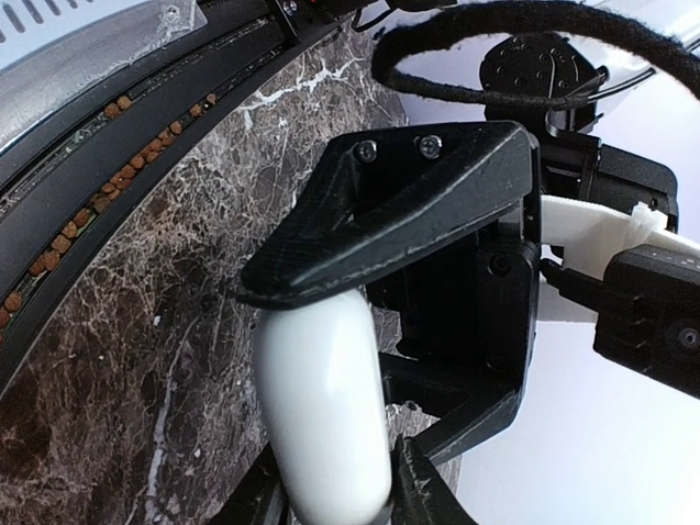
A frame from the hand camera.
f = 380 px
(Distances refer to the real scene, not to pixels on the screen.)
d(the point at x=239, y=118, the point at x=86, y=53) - 11.1 cm.
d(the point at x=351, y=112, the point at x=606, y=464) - 73.7 cm.
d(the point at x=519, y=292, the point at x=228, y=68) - 22.0 cm.
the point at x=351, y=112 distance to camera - 38.5 cm.
